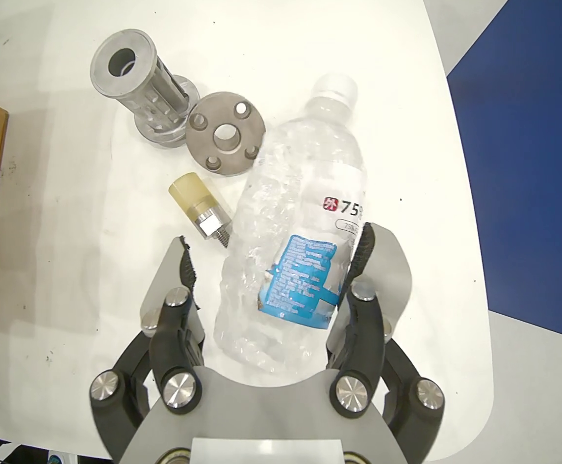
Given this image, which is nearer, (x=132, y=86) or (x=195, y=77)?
(x=132, y=86)

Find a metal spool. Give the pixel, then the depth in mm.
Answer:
(141, 94), 140 mm

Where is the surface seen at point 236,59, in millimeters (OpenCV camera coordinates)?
(-40, -149, 198)

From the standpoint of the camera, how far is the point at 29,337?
0.205 meters

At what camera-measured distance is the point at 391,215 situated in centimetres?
17.8

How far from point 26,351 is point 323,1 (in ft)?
1.385

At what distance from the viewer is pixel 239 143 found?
16.9 centimetres

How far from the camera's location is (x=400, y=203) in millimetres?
178

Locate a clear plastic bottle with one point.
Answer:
(298, 214)

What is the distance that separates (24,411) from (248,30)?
416mm

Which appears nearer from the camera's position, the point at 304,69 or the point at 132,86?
the point at 132,86

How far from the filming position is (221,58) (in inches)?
7.86

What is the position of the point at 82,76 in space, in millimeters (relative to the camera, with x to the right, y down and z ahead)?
(-197, -154, 215)

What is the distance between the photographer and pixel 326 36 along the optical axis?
0.191 m

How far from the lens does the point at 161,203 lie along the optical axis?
0.649ft

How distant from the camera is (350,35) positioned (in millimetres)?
189

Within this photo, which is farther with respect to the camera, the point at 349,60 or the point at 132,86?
the point at 349,60

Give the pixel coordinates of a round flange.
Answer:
[225,133]

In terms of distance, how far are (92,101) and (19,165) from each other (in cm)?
10.2

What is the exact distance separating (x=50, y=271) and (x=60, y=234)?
0.117 feet
